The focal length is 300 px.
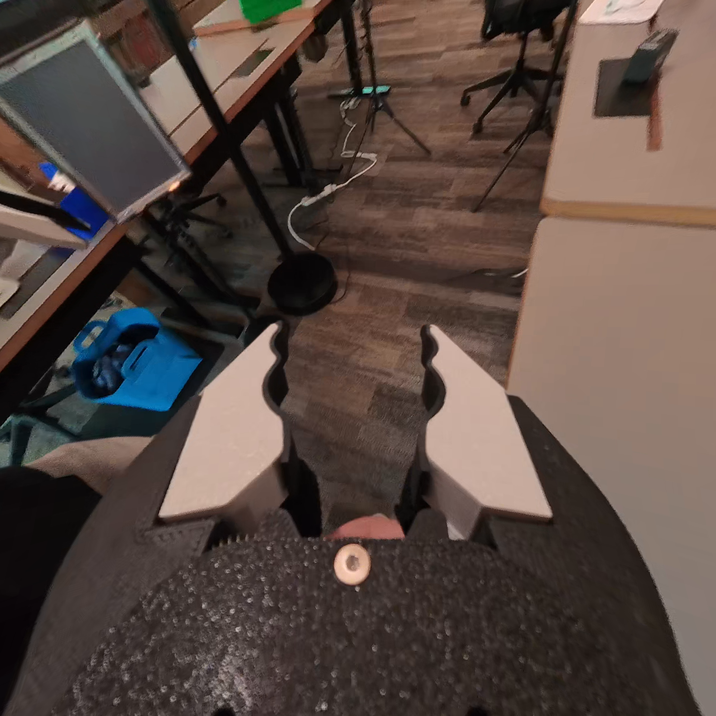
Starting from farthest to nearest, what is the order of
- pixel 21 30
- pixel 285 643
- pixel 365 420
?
pixel 21 30 > pixel 365 420 > pixel 285 643

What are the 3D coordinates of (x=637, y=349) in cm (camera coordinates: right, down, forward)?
(40.7, -1.2, 43.7)

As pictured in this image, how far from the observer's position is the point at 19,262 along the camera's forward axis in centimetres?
88.3

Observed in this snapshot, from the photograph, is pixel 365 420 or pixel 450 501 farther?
pixel 365 420

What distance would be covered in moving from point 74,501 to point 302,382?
1.135 meters

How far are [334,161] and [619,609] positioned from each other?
2614mm

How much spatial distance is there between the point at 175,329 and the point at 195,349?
0.778ft

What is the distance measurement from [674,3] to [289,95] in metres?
1.565

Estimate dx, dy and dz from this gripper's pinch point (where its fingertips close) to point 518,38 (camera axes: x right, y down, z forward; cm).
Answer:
(134.6, -265.2, 235.9)

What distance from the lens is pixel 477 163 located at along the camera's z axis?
1.877m

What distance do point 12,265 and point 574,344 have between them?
4.706 ft

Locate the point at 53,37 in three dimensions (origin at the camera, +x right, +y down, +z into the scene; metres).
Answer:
(-0.608, -0.638, 0.599)

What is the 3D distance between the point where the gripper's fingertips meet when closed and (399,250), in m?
1.638

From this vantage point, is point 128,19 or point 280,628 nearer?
point 280,628

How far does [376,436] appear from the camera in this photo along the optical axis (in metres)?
1.215

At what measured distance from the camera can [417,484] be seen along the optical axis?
0.077m

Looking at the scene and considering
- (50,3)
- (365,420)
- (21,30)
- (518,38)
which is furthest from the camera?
(518,38)

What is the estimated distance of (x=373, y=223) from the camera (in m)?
1.808

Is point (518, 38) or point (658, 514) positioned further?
point (518, 38)

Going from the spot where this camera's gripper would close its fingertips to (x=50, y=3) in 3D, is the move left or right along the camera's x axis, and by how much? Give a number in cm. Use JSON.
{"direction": "left", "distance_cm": 64.1}

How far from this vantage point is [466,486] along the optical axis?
0.065 meters

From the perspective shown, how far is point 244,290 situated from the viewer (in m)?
1.750

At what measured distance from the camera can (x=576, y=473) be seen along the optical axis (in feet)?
0.224

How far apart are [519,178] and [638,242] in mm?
1550

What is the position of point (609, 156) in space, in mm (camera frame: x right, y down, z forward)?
(486, -389, 579)

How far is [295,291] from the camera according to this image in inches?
61.17

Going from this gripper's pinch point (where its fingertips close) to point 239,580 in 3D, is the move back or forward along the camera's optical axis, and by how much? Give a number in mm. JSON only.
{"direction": "back", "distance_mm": 104}
